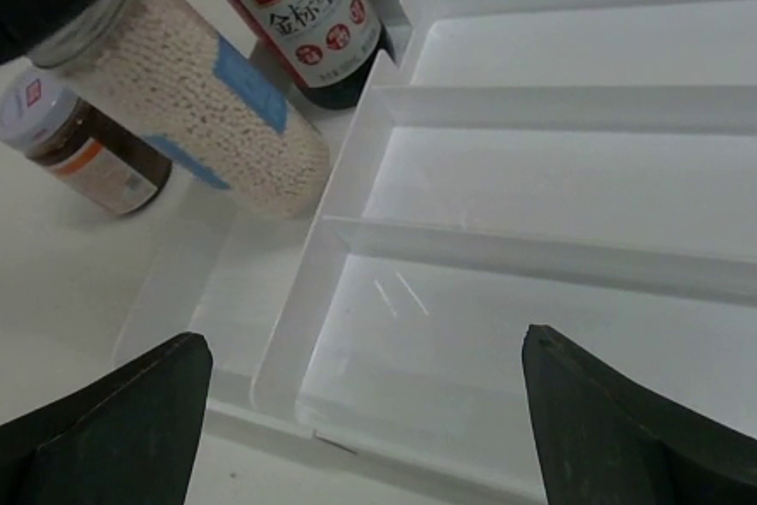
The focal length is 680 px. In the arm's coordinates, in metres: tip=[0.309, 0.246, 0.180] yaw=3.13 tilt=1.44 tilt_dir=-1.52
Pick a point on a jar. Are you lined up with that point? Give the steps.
Jar: pixel (43, 121)
Going straight down, the gripper lands at: (542, 489)
Gap right in the picture ≈ -0.236 m
Gap up in the picture ≈ 0.209 m
Picture right, in the arm's axes = (cos(yaw), sin(yaw)) = (cos(3.13), sin(3.13)) = (-1.000, 0.012)
Picture up, in the arm's axes = (-sin(yaw), cos(yaw)) = (-0.012, -1.000)
Move = gap right × picture right + gap up × picture up = -0.236 × (-1.000, 0.012) + 0.209 × (-0.012, -1.000) = (0.233, -0.212) m
New position = tip + move = (0.309, 0.246) + (0.233, -0.212) = (0.542, 0.034) m
Length of the move = √(0.233² + (-0.212)²) = 0.315 m
Lined up (within 0.02 m)? 0.315 ≥ 0.02, so no
